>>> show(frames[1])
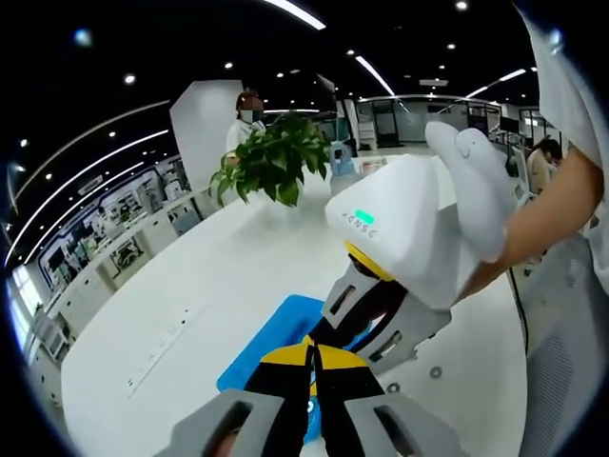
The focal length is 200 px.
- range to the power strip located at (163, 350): 11 inches.
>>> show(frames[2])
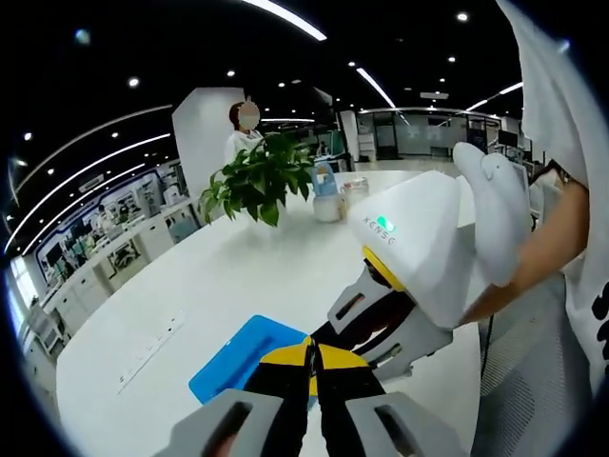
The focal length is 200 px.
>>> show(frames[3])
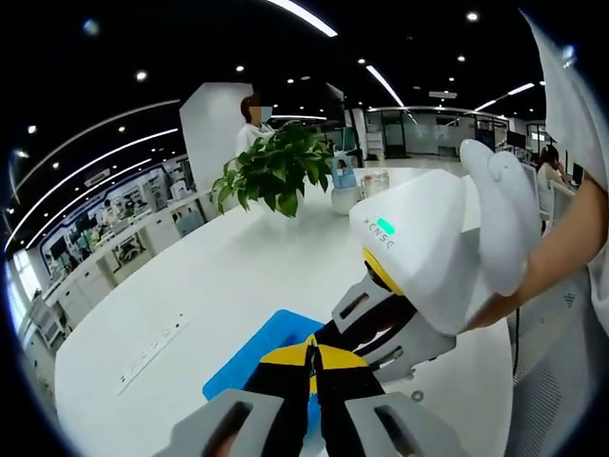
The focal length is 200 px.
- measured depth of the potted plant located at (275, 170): 18 inches.
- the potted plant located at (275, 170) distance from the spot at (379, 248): 17 inches.
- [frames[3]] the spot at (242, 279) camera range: 18 inches.
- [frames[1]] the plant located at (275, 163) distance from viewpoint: 17 inches.
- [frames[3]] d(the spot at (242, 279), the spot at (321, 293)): 8 inches.
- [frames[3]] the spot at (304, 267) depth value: 18 inches.
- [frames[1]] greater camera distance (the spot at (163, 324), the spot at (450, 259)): The spot at (163, 324).
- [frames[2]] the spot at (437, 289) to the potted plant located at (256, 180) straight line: 20 inches.
